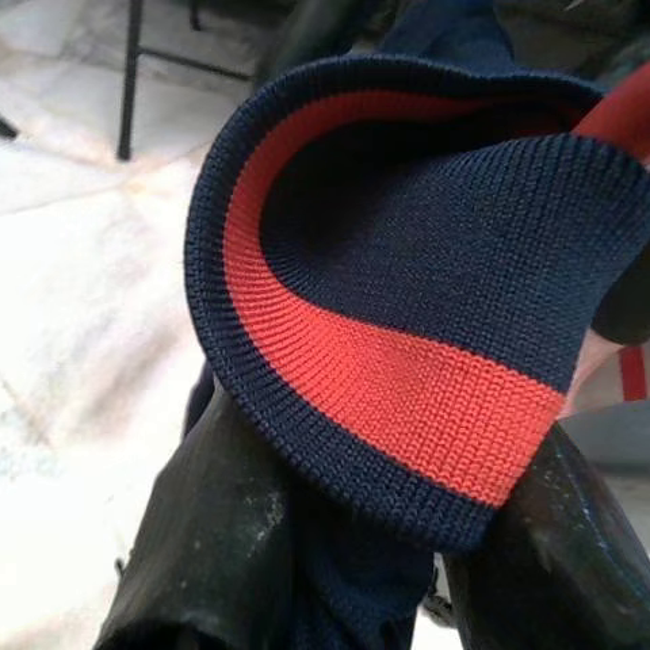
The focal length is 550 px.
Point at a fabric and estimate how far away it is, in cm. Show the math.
Position in the image: (408, 240)
Endpoints: (220, 136), (578, 350)
Apparent size = √((578 - 220)² + (350 - 136)²) = 417 px
Real size ≈ 4.7 cm
Depth = focal length × real size / apparent size = 550 × 4.7 / 417 = 6.2 cm
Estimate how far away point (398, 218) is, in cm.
7.1
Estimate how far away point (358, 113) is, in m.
0.069
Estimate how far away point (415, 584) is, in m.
0.068
